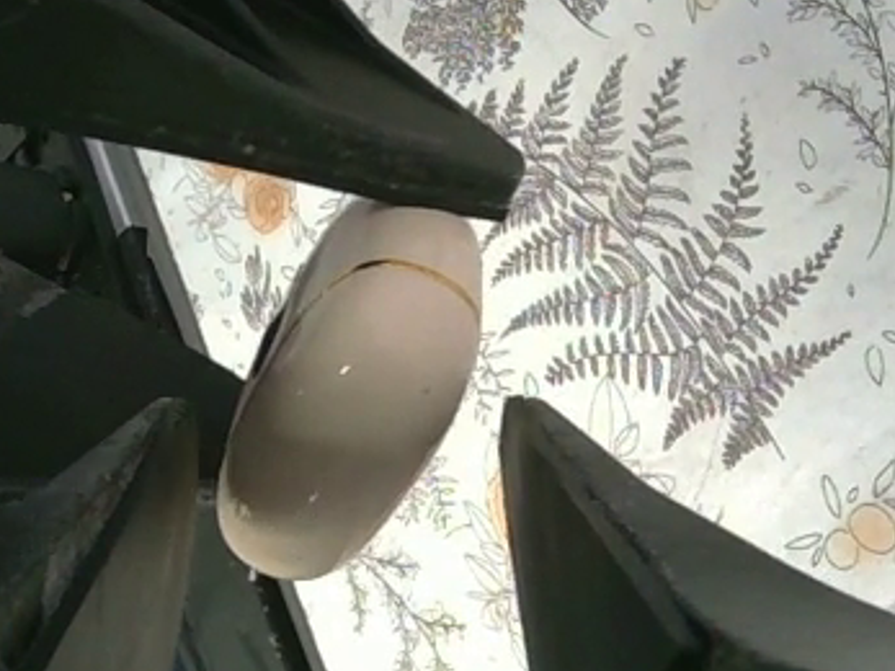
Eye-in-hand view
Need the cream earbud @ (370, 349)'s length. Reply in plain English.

About 0.05 m, I think.

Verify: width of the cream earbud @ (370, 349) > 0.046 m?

no

